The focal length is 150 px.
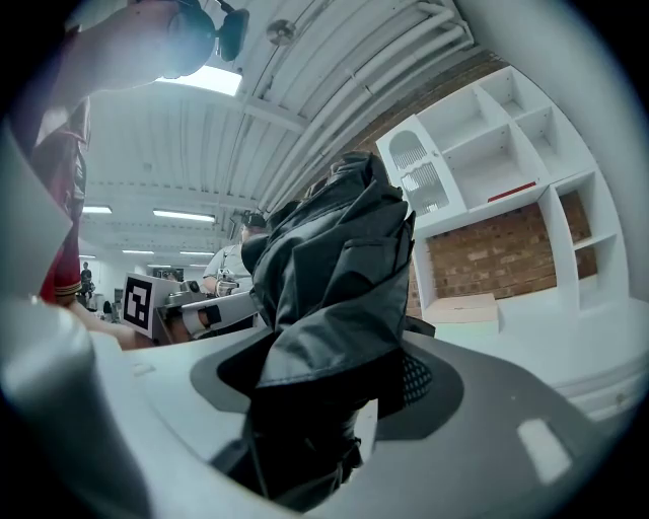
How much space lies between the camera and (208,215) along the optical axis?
8.196ft

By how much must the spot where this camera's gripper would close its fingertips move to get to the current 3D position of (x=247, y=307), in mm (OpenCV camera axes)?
(-75, 3, 41)

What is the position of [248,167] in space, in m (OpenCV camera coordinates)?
(-1.183, -1.361, 2.050)

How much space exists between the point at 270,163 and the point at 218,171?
0.866 meters

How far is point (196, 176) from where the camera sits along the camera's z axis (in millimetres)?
1908

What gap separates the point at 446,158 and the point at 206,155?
104.93 inches

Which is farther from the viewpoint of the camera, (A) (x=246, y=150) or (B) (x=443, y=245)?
(A) (x=246, y=150)

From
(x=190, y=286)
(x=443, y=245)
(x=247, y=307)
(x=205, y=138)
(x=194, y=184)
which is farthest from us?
(x=194, y=184)

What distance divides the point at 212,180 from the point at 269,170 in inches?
40.73

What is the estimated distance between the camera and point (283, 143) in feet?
5.687

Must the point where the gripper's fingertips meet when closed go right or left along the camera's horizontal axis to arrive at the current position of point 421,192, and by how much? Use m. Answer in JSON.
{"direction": "right", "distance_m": 0.491}

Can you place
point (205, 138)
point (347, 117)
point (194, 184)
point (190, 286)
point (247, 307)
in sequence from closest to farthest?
point (247, 307) < point (190, 286) < point (347, 117) < point (205, 138) < point (194, 184)

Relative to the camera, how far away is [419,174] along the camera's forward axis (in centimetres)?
66.1

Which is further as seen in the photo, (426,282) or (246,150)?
(246,150)

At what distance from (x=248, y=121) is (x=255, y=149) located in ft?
1.471

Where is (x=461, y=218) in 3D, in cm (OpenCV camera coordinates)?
(64.0, -17.2, 56.5)

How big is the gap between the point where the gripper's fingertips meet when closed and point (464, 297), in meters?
0.897

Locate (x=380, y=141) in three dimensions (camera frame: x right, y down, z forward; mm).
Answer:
(358, -731, 819)

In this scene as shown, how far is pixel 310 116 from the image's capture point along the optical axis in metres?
1.408

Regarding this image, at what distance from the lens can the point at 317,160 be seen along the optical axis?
1.663 metres

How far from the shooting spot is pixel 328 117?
44.54 inches

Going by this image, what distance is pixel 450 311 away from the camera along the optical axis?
527mm

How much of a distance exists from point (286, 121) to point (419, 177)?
144.3cm

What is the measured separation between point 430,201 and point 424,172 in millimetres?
157

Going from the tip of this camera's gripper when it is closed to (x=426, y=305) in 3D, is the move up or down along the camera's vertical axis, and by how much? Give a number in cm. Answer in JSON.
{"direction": "down", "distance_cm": 20.1}

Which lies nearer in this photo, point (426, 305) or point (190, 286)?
point (190, 286)

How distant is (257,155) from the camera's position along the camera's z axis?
1848mm
